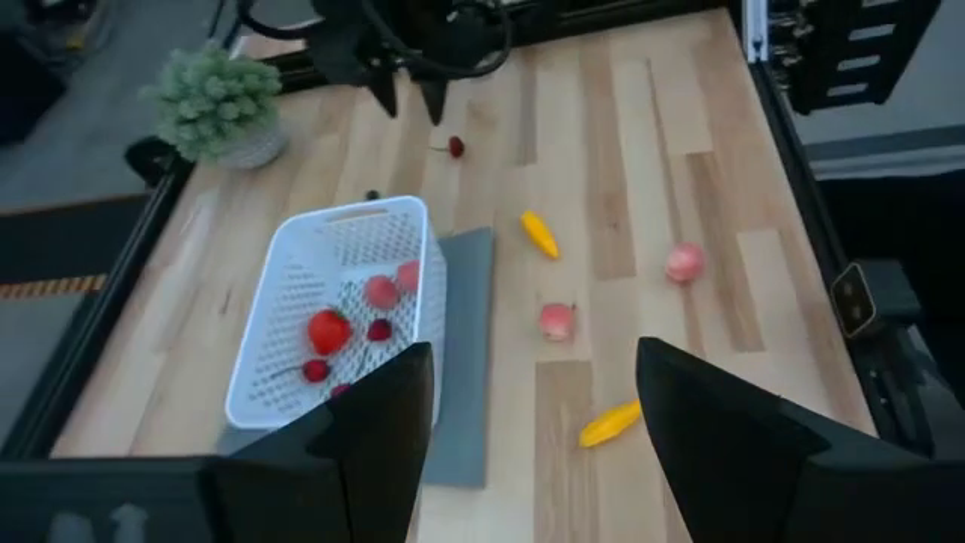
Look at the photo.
Q: When packing items in order from the camera's right side to its left side, would the gripper be packed after the tiny red fruit @ (380,329)?
A: no
Q: Is the statement 'the tiny red fruit @ (380,329) is to the left of the gripper, as the camera sees it' false or true?
A: true
